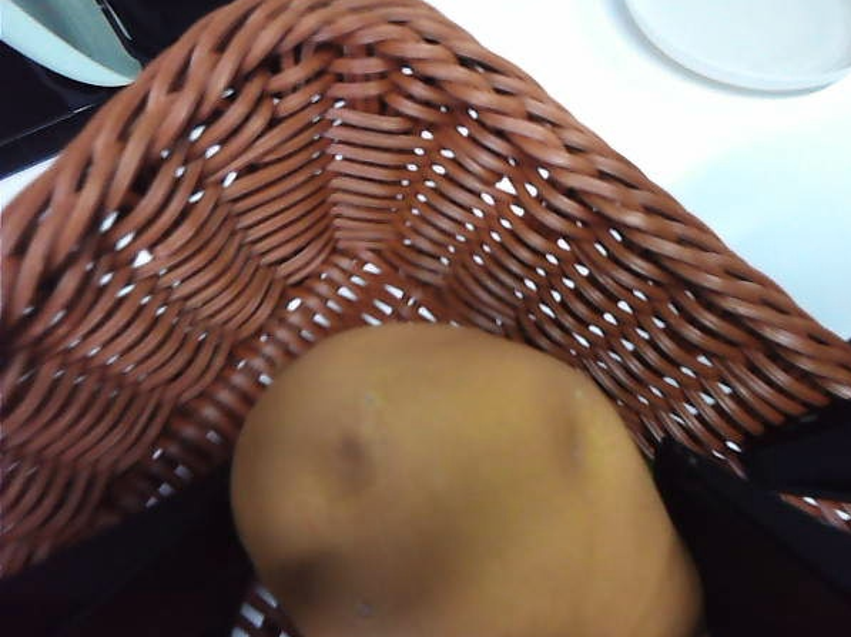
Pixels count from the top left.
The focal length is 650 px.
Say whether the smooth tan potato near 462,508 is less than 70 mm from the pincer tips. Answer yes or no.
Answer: Yes.
